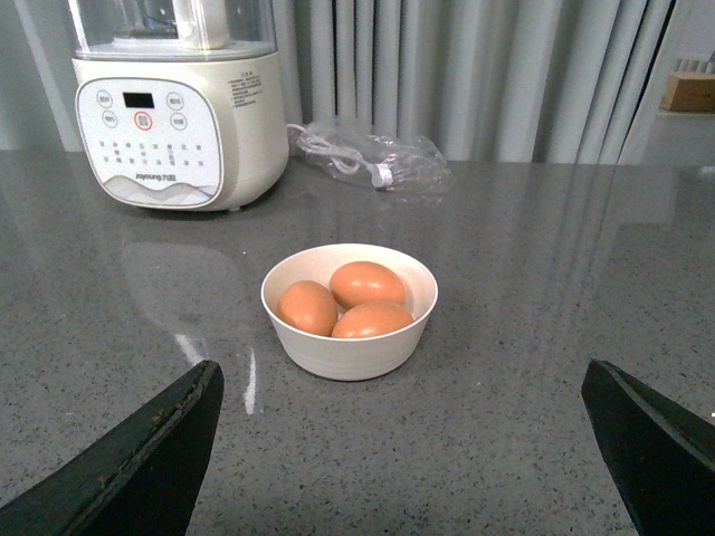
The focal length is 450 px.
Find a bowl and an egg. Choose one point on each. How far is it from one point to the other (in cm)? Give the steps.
Bowl: pixel (349, 360), depth ~ 27.0 cm
Egg: pixel (306, 307), depth ~ 29.1 cm
Gap across the image ~ 4.1 cm
Depth gap = 29.1 - 27.0 = 2.1 cm
Straight-line distance = sqrt(gap across the image**2 + depth gap**2) = sqrt(4.1**2 + 2.1**2) = 4.6 cm
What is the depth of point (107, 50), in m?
0.427
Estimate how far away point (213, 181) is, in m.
0.463
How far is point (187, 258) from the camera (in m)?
0.431
